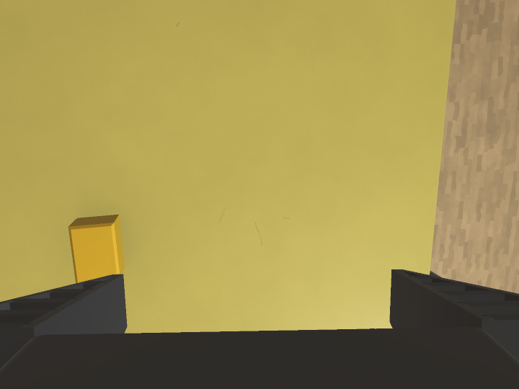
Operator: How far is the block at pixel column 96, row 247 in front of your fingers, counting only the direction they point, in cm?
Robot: About 10.7 centimetres
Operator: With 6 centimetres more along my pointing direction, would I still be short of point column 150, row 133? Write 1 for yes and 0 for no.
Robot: 1
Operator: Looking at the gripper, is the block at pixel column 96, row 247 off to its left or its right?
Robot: Left
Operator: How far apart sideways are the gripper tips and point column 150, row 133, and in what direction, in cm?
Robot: Left: 6.0 centimetres
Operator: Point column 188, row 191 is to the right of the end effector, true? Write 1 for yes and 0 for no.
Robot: 0
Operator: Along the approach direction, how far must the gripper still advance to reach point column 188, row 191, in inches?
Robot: About 5.4 inches
